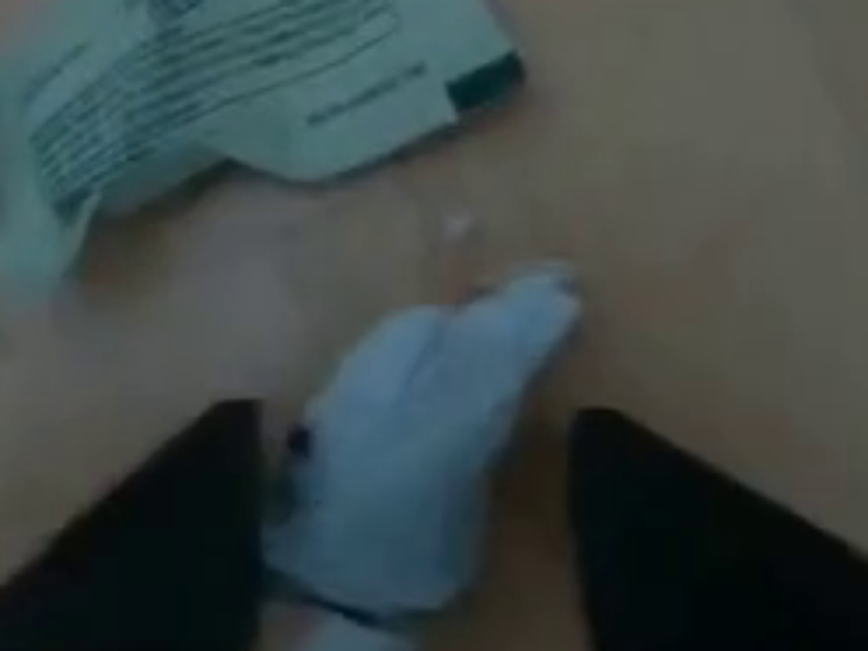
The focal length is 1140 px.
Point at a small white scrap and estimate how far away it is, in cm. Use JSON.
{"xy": [414, 407], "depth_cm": 10.5}
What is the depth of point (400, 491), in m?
0.103
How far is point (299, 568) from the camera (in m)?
0.106
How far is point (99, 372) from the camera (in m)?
0.120
